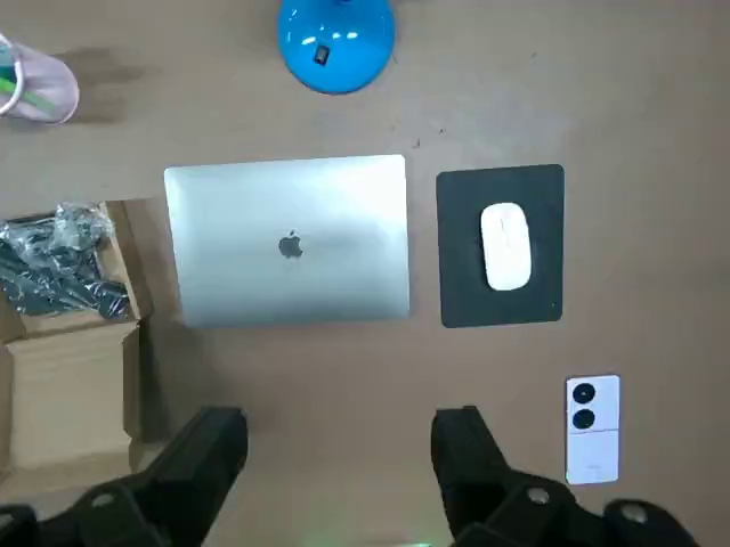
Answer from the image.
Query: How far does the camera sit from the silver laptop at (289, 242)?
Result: About 57.4 cm.
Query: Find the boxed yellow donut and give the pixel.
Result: Boxed yellow donut not visible.
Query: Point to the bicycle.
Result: Not in frame.
